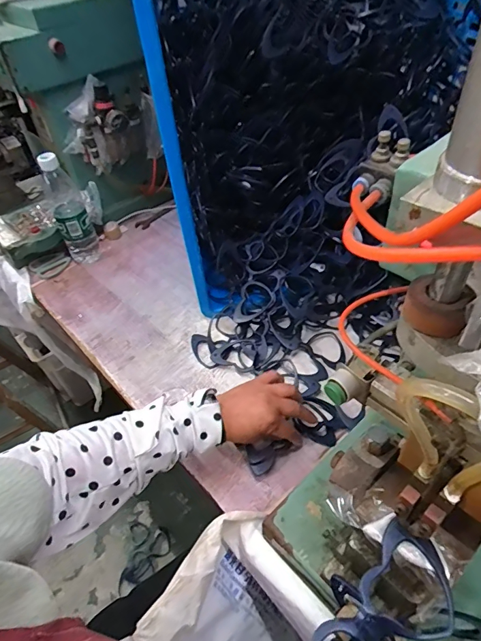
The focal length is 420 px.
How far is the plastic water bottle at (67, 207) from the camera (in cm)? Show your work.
Endpoints: (46, 152), (89, 262)
Real size: about 23.5 cm
Apparent size = sqrt((89 - 46)^2 + (262 - 152)^2) = 118 px
Distance = focal length * real size / apparent size = 420 * 23.5 / 118 = 83.6 cm
